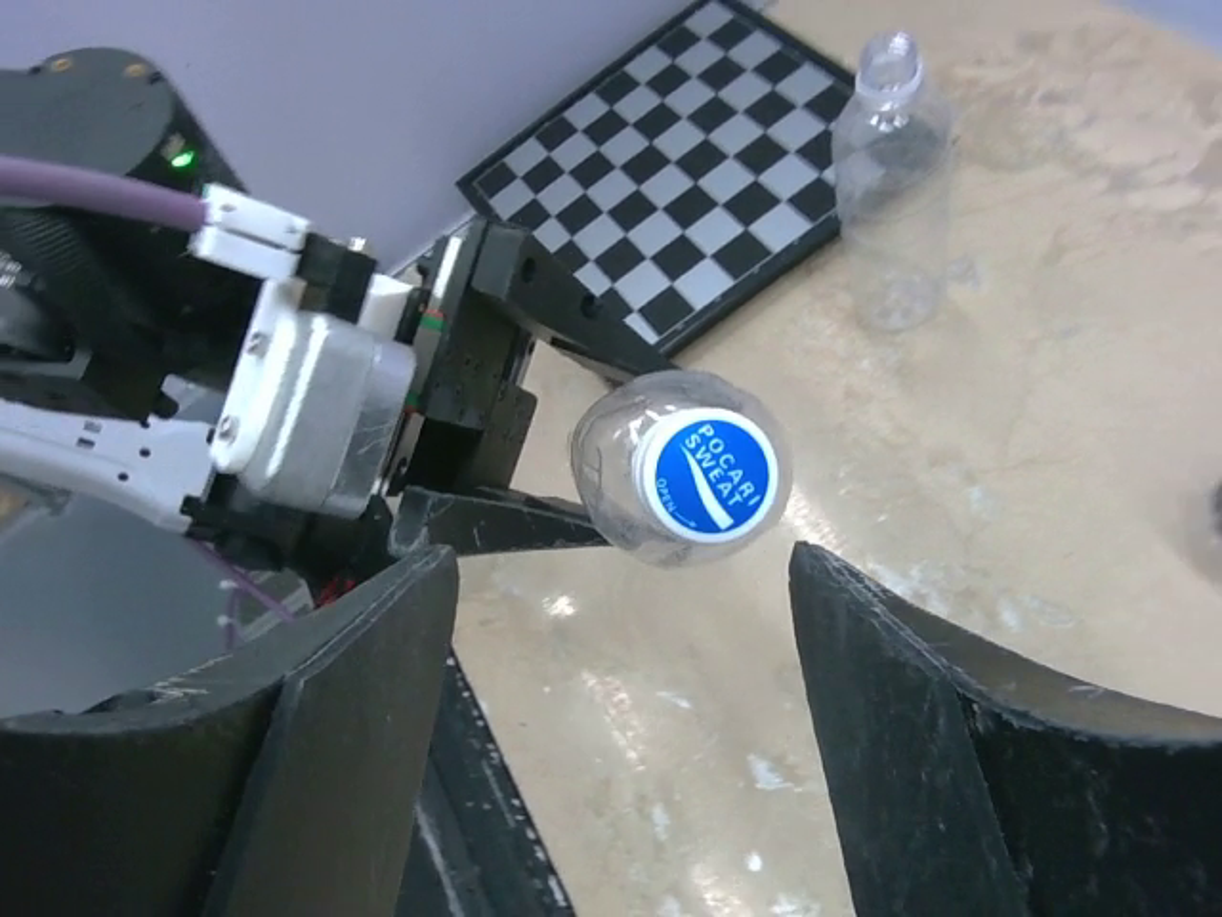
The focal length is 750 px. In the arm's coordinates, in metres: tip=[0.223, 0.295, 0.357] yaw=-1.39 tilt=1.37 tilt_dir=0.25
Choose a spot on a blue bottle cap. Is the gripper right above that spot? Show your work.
Blue bottle cap: pixel (707, 472)
Going straight down, the gripper lands at: (813, 759)
Gap right in the picture ≈ 0.017 m, ignoring height (the point only appears left of the landing spot because of the viewpoint)
Gap up in the picture ≈ 0.017 m
Picture right, in the arm's axes = (cos(yaw), sin(yaw)) = (cos(-1.39), sin(-1.39)) = (0.180, -0.984)
Picture up, in the arm's axes = (-sin(yaw), cos(yaw)) = (0.984, 0.180)
Move = gap right × picture right + gap up × picture up = 0.017 × (0.180, -0.984) + 0.017 × (0.984, 0.180) = (0.020, -0.014) m
Goal = tip + move = (0.223, 0.295) + (0.020, -0.014) = (0.243, 0.281) m
Distance to move = √(0.020² + (-0.014)²) = 0.024 m
Lined up (within 0.02 m)? 0.024 ≥ 0.02, so no
